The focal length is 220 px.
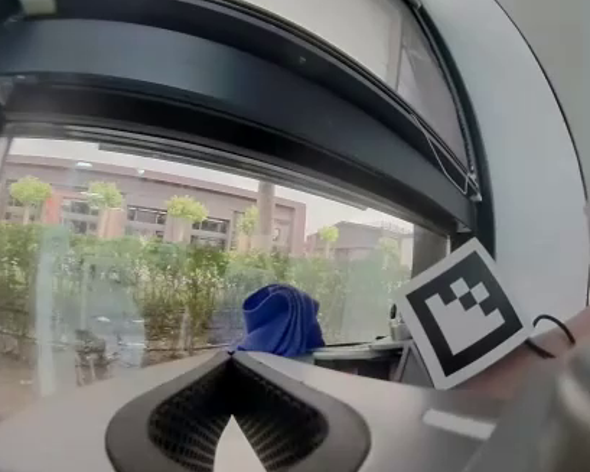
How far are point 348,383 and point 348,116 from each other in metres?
0.244

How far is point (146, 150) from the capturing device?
189 millimetres

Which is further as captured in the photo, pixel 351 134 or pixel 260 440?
pixel 351 134

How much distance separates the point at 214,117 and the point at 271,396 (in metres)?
0.193

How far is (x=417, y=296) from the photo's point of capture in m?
0.123

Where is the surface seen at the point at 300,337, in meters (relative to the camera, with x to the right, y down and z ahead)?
(0.008, 0.084, 0.175)

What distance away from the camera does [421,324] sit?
0.377 ft

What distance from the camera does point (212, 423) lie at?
0.074m

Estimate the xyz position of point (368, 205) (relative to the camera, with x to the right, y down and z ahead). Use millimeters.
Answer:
(129, -53, 390)

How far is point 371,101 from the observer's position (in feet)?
0.787

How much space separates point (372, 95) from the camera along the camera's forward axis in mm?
234

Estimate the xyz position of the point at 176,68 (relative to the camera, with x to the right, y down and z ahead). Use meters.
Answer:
(-0.078, -0.127, 0.123)

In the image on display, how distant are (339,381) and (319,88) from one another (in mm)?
243

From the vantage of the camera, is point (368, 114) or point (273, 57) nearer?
point (273, 57)

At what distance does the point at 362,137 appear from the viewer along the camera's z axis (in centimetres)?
24.2

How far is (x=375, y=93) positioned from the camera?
0.760ft

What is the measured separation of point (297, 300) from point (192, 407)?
5.22 inches

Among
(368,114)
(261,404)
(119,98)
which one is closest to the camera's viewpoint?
(261,404)

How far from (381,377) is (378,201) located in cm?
28.6

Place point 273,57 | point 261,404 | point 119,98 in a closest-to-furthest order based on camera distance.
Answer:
1. point 261,404
2. point 119,98
3. point 273,57

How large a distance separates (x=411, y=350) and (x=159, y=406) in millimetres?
128

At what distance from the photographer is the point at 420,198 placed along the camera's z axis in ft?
1.120
